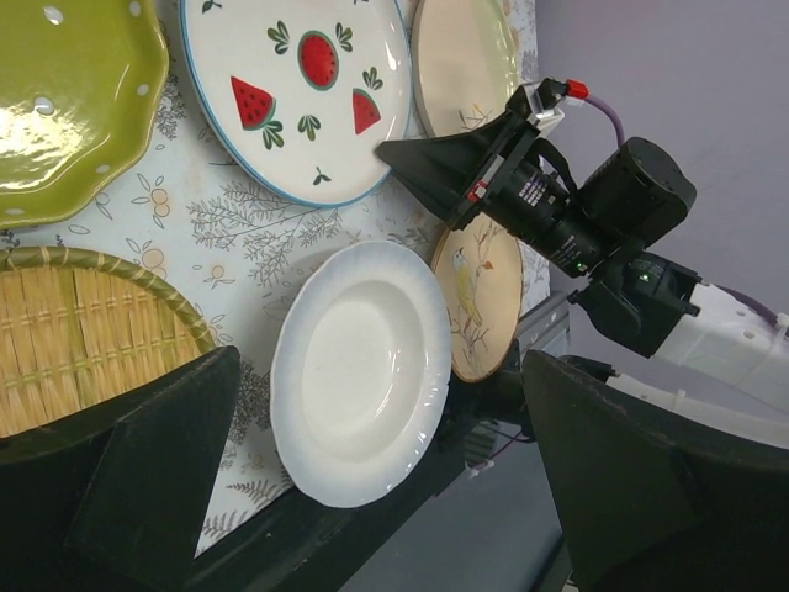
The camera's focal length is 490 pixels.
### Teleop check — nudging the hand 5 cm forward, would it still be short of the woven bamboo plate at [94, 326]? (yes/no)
yes

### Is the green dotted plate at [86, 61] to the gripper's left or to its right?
The answer is left.

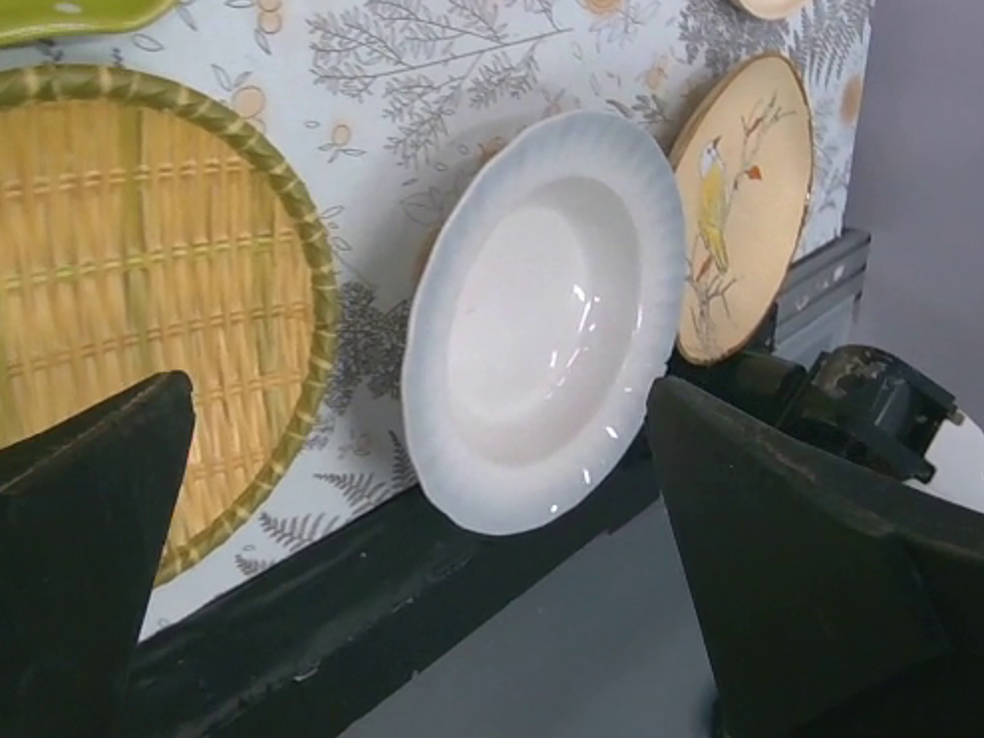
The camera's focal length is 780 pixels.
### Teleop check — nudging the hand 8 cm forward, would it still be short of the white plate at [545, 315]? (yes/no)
yes

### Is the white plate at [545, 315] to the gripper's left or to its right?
The answer is right.

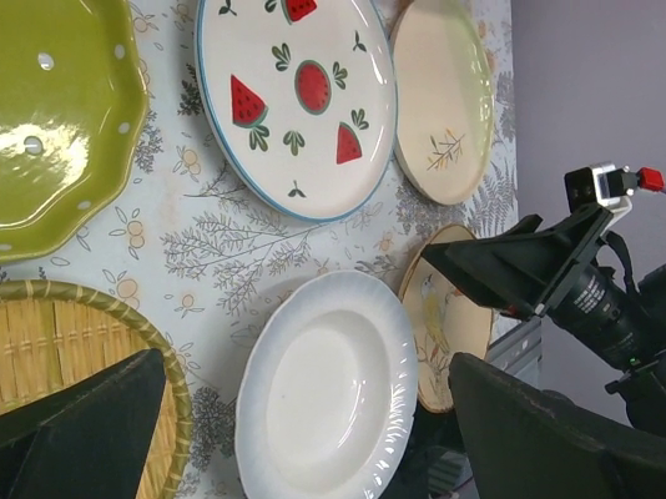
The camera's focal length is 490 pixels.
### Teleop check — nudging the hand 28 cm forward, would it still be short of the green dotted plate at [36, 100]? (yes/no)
no

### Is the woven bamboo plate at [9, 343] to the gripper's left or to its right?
The answer is left.

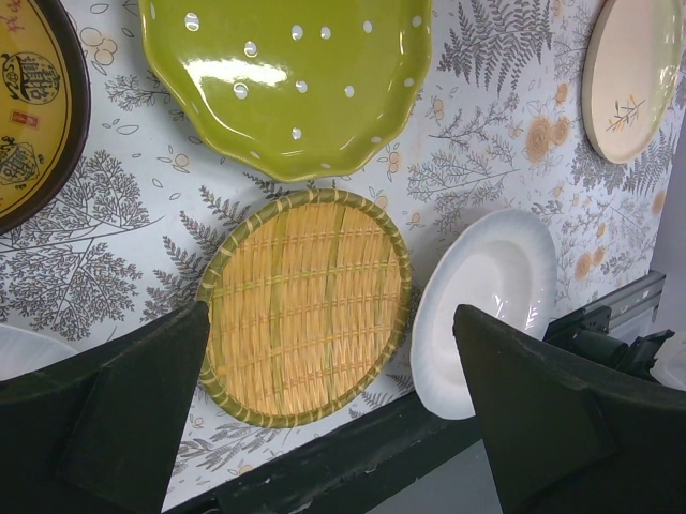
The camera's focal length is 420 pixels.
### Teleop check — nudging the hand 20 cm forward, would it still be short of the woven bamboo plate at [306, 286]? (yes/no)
no

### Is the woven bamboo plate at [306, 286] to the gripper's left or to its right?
The answer is left.

